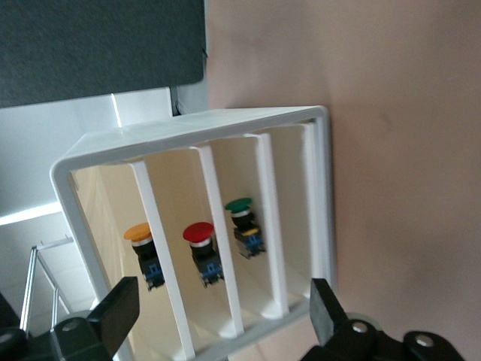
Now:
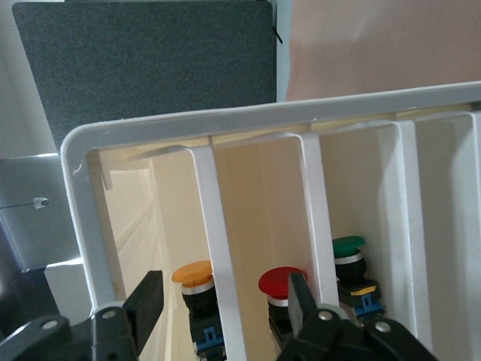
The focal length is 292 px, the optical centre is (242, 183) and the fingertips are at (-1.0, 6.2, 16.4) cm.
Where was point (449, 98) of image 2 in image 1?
[288, 119]
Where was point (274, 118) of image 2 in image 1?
[181, 142]
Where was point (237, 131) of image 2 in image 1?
[159, 150]
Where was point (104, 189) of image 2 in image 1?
[76, 190]
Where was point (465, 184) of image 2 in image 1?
[307, 163]
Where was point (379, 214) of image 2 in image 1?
[257, 186]
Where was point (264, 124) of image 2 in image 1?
[175, 145]
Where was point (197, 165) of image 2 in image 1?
[135, 172]
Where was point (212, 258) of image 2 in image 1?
[150, 224]
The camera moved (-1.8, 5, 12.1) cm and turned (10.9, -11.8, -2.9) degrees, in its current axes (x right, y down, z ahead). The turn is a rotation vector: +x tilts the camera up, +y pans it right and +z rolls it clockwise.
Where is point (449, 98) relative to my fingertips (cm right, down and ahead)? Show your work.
Same point in image 1: (288, 119)
Lens distortion: small
Corrected for the turn = (288, 119) rotated by (-10.9, 11.8, 2.9) degrees = (353, 178)
Parallax in x = 353 - 449 = -96 px
Pixels from centre = 353 - 242 = 111 px
Depth = (focal length * move right - pixels from centre * move ahead) / parallax = (292 * (-1.8) - 111 * 12.1) / (-96) = (-525.6 - 1343.1) / (-96) = -1868.7 / (-96) = 19.5 cm
Right of the camera ~ 14.0 cm
Down from the camera ~ -5.8 cm
From the fingertips = (right, down, depth) - fingertips = (14.0, -5.8, 19.5) - (-1.0, 6.2, 16.4) = (15.0, -12.0, 3.1) cm
If I closed now, would that point be between the fingertips? no
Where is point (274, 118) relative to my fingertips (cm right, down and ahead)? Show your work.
Same point in image 1: (181, 142)
Lens distortion: small
Corrected for the turn = (181, 142) rotated by (-10.9, 11.8, 2.9) degrees = (243, 197)
Parallax in y = 197 - 118 = 79 px
Pixels from centre = 197 - 183 = 14 px
Depth = (focal length * move down - pixels from centre * move ahead) / parallax = (292 * 5 - 14 * 12.1) / 79 = (1460 - 169.4) / 79 = 1290.6 / 79 = 16.3 cm
Right of the camera = (x - centre x) * depth / focal length = (274 - 242) * 16.3 / 292 = 1.8 cm
Down from the camera = (y - centre y) * depth / focal length = (118 - 183) * 16.3 / 292 = -3.6 cm
From the fingertips = (right, down, depth) - fingertips = (1.8, -3.6, 16.3) - (-1.0, 6.2, 16.4) = (2.8, -9.8, -0.1) cm
If I closed now, would that point be between the fingertips? no
